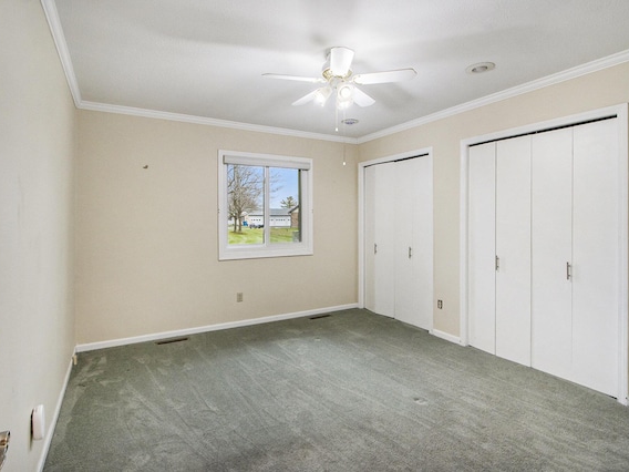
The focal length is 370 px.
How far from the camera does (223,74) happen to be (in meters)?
3.02

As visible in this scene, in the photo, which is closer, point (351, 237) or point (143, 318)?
point (143, 318)

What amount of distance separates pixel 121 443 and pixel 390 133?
4315 millimetres

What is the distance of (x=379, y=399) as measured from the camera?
277cm

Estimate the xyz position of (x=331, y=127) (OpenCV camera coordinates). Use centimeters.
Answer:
(22, -141, 478)

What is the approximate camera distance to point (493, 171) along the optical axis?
368 cm

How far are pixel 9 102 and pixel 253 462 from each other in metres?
2.07

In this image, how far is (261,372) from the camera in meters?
3.23

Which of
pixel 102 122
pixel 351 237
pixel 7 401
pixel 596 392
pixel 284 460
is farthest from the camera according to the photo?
pixel 351 237

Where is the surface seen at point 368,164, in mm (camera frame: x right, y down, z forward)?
(767, -1027, 5282)

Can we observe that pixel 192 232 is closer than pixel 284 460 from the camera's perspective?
No

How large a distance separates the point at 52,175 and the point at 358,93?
85.4 inches

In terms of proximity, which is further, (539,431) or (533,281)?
(533,281)

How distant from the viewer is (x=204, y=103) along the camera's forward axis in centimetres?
374

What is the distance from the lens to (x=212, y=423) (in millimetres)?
2421

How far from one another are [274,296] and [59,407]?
8.68ft

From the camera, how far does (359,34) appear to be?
7.91 feet

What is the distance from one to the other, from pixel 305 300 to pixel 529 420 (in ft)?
9.92

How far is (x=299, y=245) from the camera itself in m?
5.10

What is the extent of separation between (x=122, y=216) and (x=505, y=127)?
13.0 feet

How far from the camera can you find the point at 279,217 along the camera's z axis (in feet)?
16.4

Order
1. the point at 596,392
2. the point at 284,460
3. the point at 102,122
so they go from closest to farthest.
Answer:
the point at 284,460 < the point at 596,392 < the point at 102,122

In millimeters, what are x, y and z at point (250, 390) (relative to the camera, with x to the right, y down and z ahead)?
(-510, 1230, 2897)
